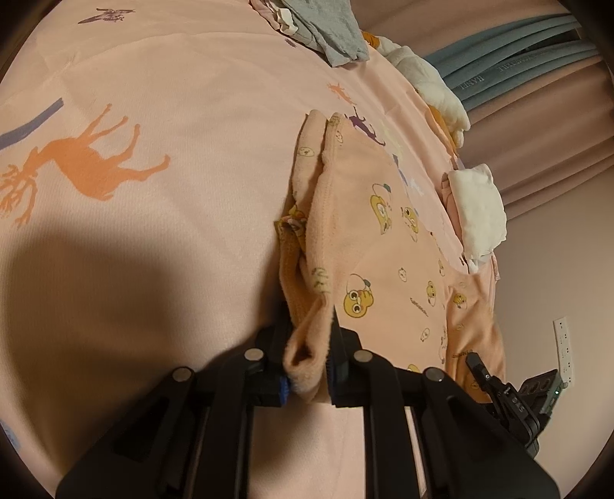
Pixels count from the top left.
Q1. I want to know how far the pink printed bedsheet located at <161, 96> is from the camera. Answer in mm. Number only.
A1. 89

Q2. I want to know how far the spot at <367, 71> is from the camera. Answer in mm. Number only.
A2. 428

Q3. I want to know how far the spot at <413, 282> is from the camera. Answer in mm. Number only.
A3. 190

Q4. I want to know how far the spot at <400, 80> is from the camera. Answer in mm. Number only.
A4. 454

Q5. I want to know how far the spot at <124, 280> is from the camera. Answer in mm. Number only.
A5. 61

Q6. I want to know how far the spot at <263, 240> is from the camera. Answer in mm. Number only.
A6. 110

